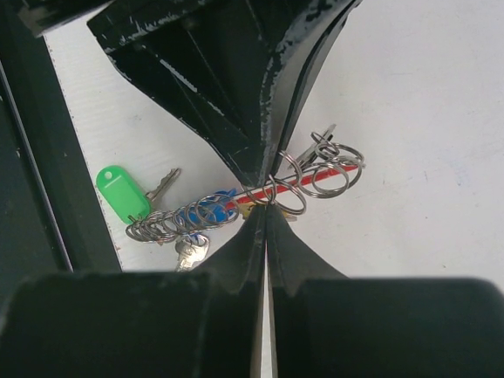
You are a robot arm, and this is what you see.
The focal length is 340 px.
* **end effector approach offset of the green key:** 6.5 cm
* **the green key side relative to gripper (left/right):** Left
